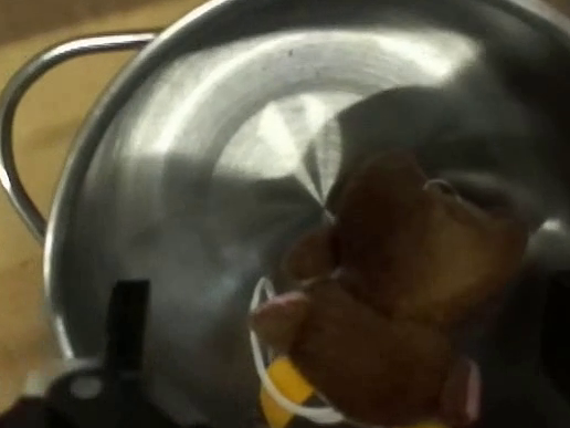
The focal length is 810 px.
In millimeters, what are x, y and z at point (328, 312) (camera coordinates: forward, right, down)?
(173, 9, 21)

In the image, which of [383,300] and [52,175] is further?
[52,175]

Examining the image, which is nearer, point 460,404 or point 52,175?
point 460,404

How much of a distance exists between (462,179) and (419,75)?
0.081 ft

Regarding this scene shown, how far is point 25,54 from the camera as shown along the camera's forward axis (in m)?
0.193

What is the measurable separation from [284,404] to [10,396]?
0.247 feet

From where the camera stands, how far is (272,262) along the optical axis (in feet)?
0.634

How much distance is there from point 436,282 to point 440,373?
0.063 feet

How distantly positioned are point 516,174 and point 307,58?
2.00 inches

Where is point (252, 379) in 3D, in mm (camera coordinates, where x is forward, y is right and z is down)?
(196, -8, 40)

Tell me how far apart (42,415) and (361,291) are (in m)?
0.082

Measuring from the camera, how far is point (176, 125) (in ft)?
0.577

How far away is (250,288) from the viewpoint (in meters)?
0.194

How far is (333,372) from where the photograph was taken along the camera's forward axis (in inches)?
6.77

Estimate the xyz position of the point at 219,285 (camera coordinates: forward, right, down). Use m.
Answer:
(0.191, -0.016, 0.017)

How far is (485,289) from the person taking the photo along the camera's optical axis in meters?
0.171

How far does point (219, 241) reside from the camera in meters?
0.189

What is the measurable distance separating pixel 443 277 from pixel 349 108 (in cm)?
4.3

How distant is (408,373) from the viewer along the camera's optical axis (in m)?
0.171

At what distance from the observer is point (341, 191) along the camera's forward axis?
0.186 m
